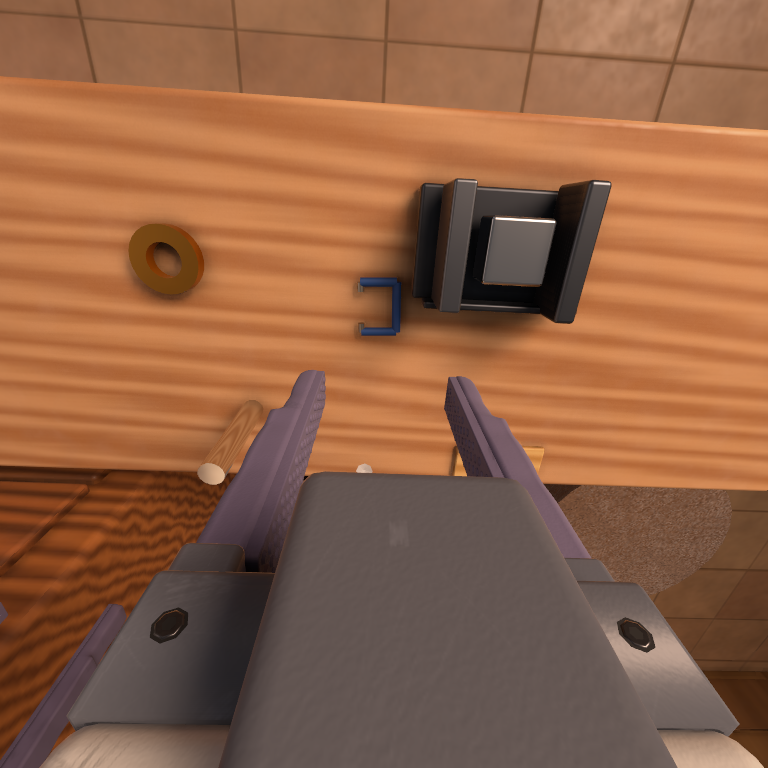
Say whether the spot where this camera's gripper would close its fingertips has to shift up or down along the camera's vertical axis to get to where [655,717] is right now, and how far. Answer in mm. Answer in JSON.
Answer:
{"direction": "down", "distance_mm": 38}

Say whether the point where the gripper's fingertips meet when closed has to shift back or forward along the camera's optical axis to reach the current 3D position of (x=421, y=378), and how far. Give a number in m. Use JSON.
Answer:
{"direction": "forward", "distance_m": 0.283}

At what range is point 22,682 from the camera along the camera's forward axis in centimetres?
37.8

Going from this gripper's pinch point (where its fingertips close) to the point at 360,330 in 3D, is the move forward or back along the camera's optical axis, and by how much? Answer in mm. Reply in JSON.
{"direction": "forward", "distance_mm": 247}

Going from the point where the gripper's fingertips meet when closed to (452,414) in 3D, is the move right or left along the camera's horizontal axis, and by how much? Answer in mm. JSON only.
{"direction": "right", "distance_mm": 28}

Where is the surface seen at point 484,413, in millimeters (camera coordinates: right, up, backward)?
(37, -11, -133)

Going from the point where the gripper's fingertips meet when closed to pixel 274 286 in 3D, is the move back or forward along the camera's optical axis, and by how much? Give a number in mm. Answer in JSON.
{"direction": "forward", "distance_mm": 234}

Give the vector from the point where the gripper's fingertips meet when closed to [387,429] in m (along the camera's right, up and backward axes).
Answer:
(0.004, -0.058, -0.314)

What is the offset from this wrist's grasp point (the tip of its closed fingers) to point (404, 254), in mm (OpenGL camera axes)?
(21, 142, -221)

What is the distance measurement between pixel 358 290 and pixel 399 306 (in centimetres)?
4.9

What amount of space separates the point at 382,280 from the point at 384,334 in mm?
61

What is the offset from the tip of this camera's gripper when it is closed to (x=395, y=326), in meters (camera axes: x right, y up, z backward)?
(0.012, 0.068, -0.245)

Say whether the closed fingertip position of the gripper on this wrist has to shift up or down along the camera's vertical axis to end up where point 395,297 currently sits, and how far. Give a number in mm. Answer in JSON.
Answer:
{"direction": "up", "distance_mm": 98}

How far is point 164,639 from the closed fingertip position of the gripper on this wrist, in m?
0.13

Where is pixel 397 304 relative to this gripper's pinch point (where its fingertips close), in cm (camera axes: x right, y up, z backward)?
(1.4, 9.1, -23.4)

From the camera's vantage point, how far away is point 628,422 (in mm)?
483

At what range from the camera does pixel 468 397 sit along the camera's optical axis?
5.74 inches

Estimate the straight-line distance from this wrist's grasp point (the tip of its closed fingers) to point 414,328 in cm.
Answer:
26.7

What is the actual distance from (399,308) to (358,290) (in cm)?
5.0

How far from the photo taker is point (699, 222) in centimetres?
38.1
